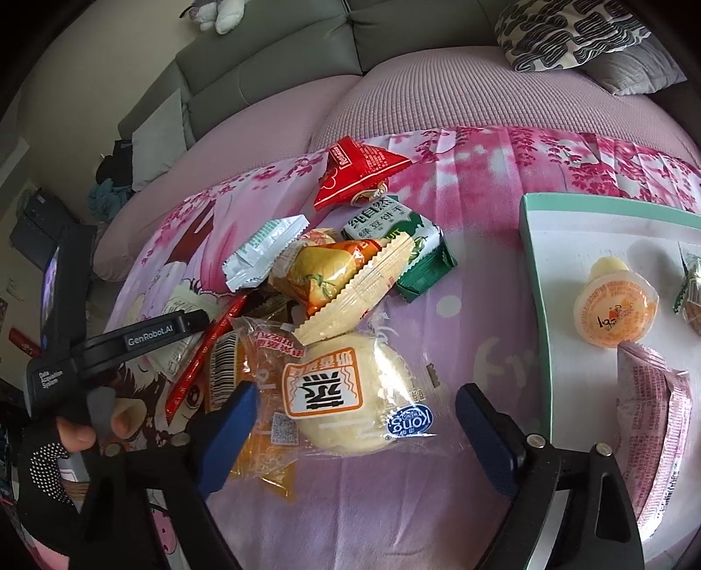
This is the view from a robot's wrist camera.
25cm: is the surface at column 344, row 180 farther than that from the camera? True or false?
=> False.
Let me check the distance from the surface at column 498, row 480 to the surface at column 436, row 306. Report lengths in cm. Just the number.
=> 10.0
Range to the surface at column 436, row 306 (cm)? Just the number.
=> 14.6
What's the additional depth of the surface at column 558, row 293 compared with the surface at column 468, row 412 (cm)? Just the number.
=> 2.8
